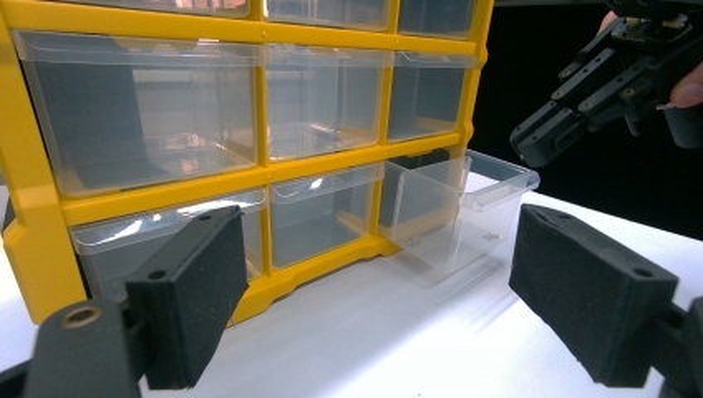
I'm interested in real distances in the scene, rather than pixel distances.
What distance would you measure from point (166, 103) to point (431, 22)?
0.758ft

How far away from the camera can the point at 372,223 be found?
355mm

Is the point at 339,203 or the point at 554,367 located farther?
the point at 339,203

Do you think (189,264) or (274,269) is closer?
(189,264)

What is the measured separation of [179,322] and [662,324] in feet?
0.292

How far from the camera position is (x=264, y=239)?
278 millimetres

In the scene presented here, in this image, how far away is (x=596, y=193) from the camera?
0.902 m

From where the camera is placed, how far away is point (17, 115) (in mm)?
152

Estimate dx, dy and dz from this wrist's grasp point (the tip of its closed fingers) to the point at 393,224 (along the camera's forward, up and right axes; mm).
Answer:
(228, -18, 31)

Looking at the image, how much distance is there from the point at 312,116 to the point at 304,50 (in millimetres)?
53

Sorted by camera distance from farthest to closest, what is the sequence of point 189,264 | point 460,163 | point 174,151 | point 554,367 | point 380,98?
point 460,163 → point 380,98 → point 554,367 → point 174,151 → point 189,264

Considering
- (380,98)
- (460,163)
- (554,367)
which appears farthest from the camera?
(460,163)

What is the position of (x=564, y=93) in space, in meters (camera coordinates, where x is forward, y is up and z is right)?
(0.252, 0.074, 0.152)

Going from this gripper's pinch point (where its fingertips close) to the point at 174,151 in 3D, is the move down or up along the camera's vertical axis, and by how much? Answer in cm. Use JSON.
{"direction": "up", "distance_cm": 3.5}

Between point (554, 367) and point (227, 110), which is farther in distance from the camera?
point (554, 367)

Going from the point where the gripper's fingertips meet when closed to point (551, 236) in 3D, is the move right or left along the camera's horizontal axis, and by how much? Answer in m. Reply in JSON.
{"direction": "right", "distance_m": 0.038}

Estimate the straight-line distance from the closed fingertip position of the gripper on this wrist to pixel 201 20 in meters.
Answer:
0.153

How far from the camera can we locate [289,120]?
26.0 cm

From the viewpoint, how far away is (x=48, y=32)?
0.504ft

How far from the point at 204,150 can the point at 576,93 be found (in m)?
0.256

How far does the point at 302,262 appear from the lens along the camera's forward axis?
313 mm

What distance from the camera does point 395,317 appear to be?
0.291 m

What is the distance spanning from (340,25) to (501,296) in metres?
0.268

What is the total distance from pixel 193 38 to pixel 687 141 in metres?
0.342

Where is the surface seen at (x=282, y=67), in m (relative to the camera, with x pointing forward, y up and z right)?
(0.241, 0.088, -0.045)

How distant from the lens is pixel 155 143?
205 mm

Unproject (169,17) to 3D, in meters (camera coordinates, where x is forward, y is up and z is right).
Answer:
(0.177, 0.090, -0.089)
